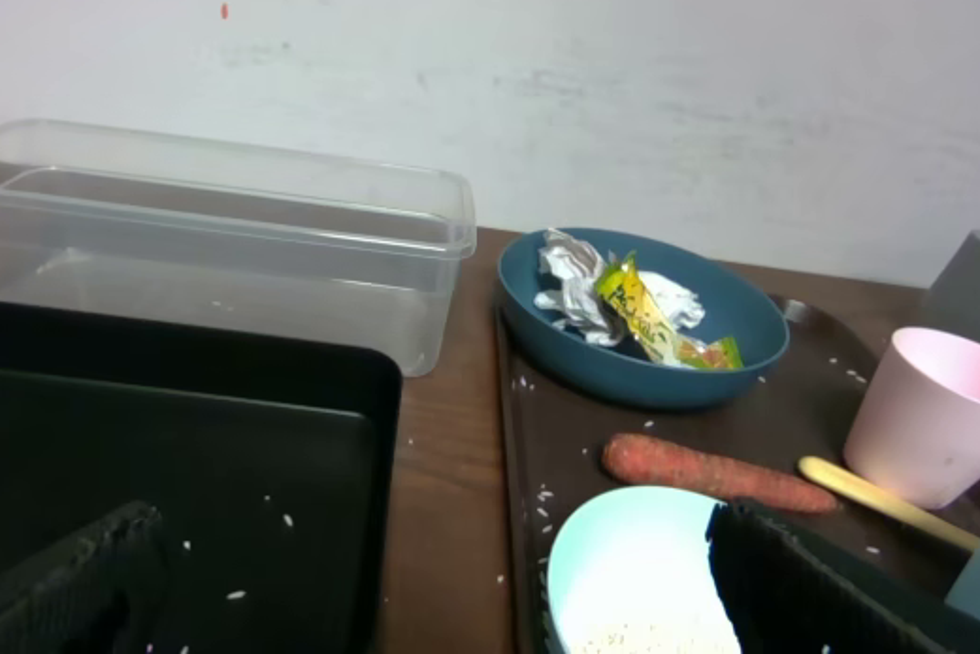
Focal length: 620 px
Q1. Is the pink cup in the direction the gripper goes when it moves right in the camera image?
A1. Yes

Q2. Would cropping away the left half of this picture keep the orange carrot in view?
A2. Yes

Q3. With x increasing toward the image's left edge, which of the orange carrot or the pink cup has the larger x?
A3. The orange carrot

